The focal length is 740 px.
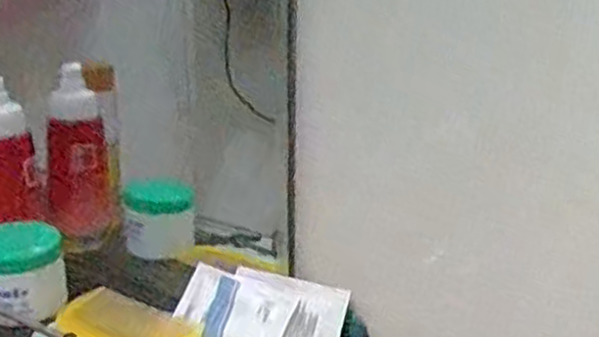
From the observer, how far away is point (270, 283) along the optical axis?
0.47 m

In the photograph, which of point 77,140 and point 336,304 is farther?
point 77,140

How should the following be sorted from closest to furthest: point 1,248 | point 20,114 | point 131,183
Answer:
1. point 1,248
2. point 20,114
3. point 131,183

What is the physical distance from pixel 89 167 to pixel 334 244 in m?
0.25

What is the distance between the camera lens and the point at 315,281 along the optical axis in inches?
18.42

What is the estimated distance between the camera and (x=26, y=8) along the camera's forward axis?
0.88 m

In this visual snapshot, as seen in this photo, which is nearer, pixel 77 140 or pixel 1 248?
pixel 1 248

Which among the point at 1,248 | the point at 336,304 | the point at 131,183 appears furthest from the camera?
the point at 131,183

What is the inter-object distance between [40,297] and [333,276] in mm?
207

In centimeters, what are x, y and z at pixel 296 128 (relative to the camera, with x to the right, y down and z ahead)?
(-0.2, -2.4, 45.3)

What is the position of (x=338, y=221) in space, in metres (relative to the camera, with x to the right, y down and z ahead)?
(0.025, 0.034, 0.461)

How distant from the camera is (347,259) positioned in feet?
1.51

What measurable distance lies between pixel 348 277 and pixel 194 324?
0.11m

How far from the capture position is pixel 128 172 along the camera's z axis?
2.282 ft

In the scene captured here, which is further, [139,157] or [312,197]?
[139,157]

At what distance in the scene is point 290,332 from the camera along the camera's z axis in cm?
45.7

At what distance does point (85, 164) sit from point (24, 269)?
12.8cm

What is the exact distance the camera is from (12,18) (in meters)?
0.85

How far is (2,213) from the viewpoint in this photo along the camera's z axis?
58.4 cm

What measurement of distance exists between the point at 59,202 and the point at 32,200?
21 millimetres

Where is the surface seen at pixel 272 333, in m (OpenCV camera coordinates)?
(-0.017, 0.103, 0.460)

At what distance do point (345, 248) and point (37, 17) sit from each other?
0.61 meters

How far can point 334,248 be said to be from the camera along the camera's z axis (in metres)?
0.46
